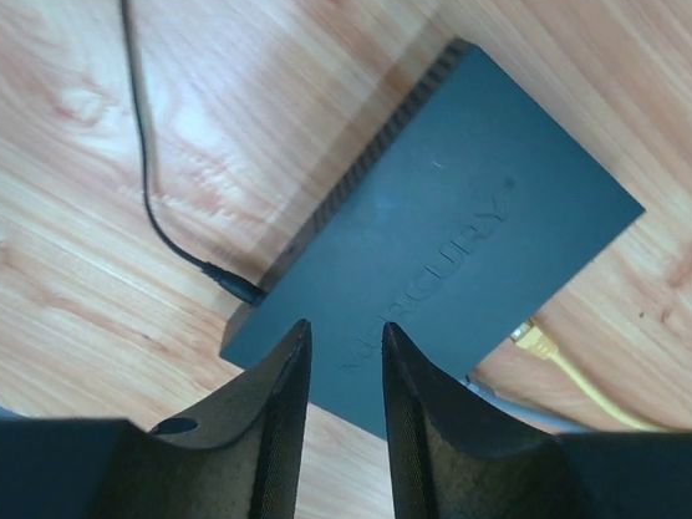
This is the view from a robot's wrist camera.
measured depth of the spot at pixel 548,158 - 175 millimeters
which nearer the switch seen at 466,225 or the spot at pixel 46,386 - the switch seen at 466,225
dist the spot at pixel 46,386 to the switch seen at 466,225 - 220 millimeters
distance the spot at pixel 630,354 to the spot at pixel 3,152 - 309 millimeters
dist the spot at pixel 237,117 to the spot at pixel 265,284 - 69 millimeters
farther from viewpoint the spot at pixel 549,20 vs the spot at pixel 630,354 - the spot at pixel 630,354
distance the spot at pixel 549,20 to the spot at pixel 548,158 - 51 millimeters
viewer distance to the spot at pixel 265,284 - 207 millimeters
